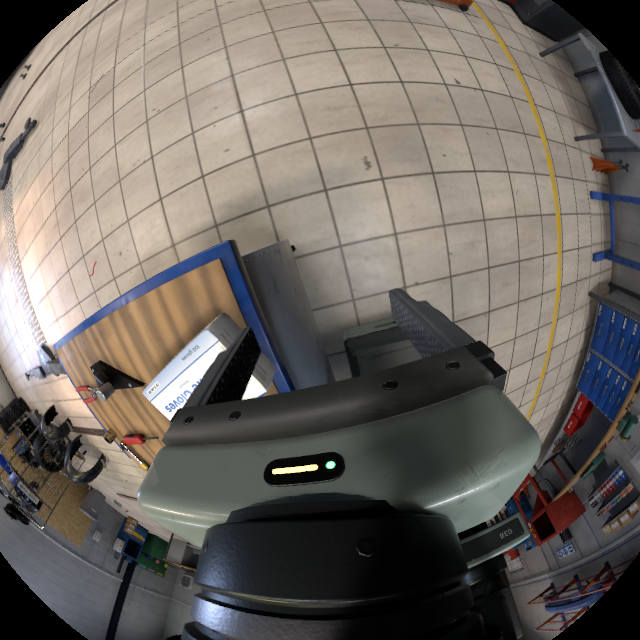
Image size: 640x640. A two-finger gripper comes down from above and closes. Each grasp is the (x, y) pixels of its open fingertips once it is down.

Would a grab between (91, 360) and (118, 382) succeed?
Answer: No

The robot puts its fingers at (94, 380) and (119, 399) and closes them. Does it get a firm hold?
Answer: Yes

